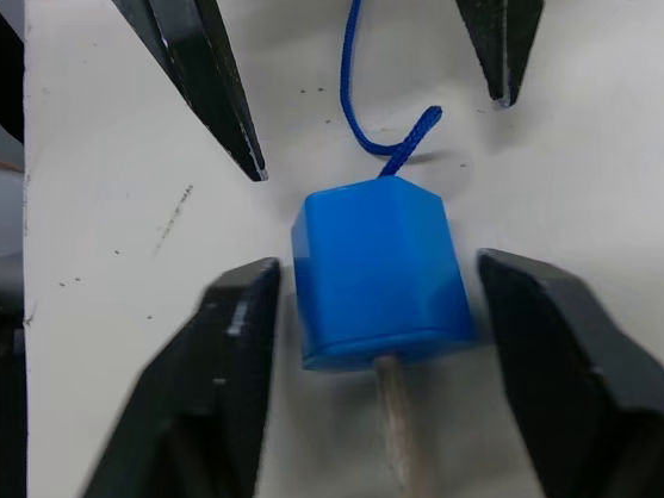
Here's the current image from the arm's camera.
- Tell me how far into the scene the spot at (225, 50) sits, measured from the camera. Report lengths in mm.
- Maybe 90 mm.
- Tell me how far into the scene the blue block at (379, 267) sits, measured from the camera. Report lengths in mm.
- Maybe 87 mm.
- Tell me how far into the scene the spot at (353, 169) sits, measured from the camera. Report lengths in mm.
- Maybe 115 mm.
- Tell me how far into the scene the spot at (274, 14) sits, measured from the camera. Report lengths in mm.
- Maybe 136 mm.
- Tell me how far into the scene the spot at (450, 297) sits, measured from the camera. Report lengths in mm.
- Maybe 89 mm.
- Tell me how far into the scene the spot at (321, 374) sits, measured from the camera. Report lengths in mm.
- Maybe 98 mm.
